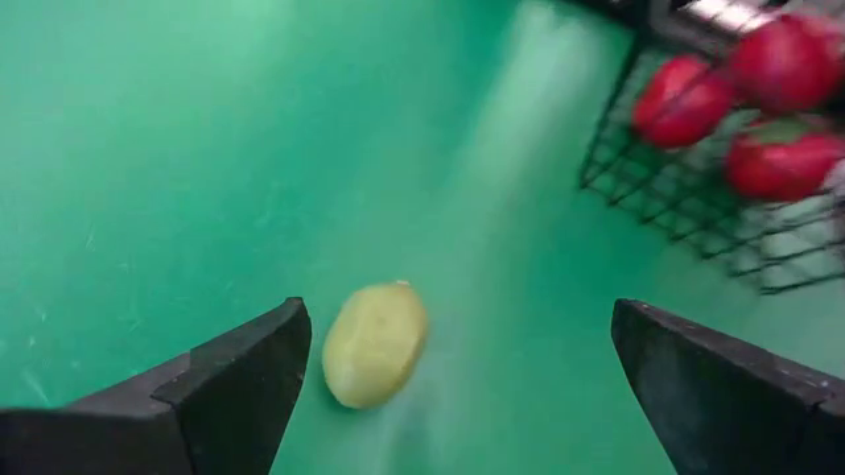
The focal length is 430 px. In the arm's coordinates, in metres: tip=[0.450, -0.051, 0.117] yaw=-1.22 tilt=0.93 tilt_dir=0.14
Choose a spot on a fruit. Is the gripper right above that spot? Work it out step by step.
Fruit: pixel (375, 343)
Spot straight below the gripper: (397, 387)
Error right in the picture ≈ -0.011 m
Error up in the picture ≈ 0.016 m
Picture right, in the arm's axes = (cos(yaw), sin(yaw)) = (cos(-1.22), sin(-1.22)) = (0.344, -0.939)
Picture up, in the arm's axes = (-sin(yaw), cos(yaw)) = (0.939, 0.344)
Move = error right · picture right + error up · picture up = -0.011 · (0.344, -0.939) + 0.016 · (0.939, 0.344) = (0.011, 0.016) m
New position = tip + move = (0.450, -0.051) + (0.011, 0.016) = (0.461, -0.035) m
Distance to move = √(0.011² + 0.016²) = 0.019 m
Lined up (within 0.02 m)? 0.019 < 0.02, so yes
